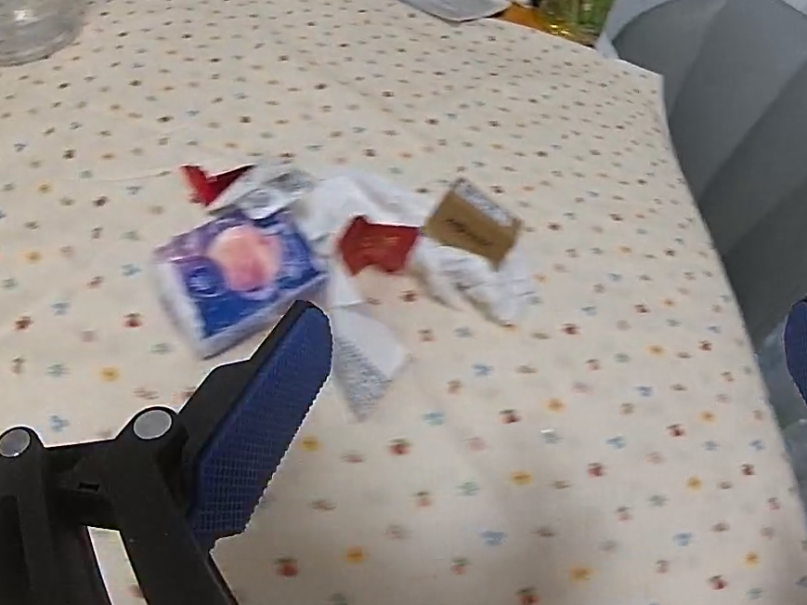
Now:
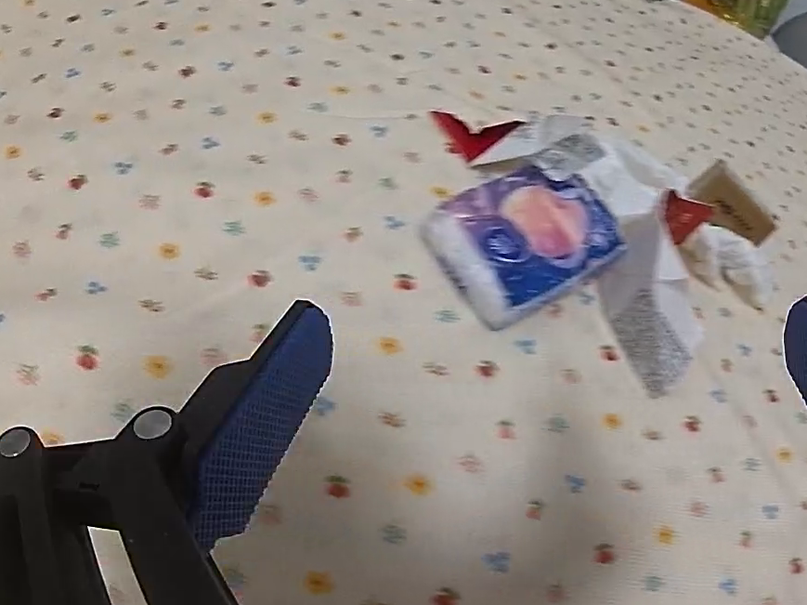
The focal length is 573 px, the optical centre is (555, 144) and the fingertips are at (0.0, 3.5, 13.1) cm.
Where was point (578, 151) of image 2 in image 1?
[286, 188]
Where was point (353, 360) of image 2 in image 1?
[82, 387]
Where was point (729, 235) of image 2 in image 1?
[457, 254]
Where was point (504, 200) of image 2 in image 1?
[213, 241]
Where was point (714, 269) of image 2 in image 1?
[446, 289]
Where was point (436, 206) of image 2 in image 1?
[155, 252]
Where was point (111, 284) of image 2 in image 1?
out of view
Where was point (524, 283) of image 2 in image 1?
[219, 315]
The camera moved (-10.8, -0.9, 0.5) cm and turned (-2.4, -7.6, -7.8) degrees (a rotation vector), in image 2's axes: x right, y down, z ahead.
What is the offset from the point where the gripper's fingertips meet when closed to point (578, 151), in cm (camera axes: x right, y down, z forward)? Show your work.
Match in image 1: (286, 188)
Lens distortion: too large to triangulate
Depth: about 26.8 cm
Right of the camera = (x - centre x) * depth / focal length = (578 - 555) * 26.8 / 573 = 1.1 cm
Down from the camera = (y - centre y) * depth / focal length = (151 - 144) * 26.8 / 573 = 0.3 cm
Offset = (right, down, depth) - fingertips = (1.1, 0.3, 26.8) - (0.0, 3.5, 13.1) = (1.1, -3.2, 13.7) cm
If I closed now, would that point be between the fingertips? no
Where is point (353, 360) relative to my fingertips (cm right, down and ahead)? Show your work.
Match in image 1: (82, 387)
Lens distortion: too large to triangulate
Depth: about 17.6 cm
Right of the camera: about -6.9 cm
Down from the camera: about 7.3 cm
Offset = (right, down, depth) - fingertips = (-6.9, 7.3, 17.6) - (0.0, 3.5, 13.1) = (-6.9, 3.8, 4.5) cm
If I closed now, would that point be between the fingertips? no
